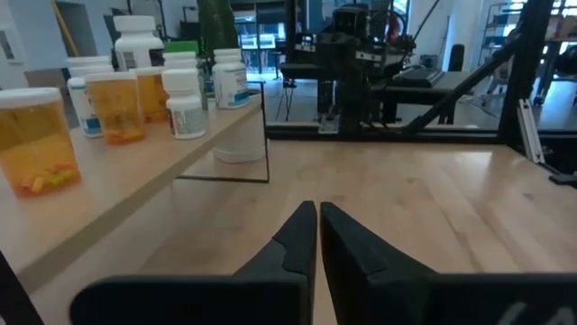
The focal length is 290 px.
At its longest, the white bottle at pixel <229, 69> measures roughly 8 centimetres.
To grasp the white bottle at pixel <229, 69>, the gripper must open about 5 centimetres.
The white cap at pixel <127, 23> sits 39 centimetres from the camera.
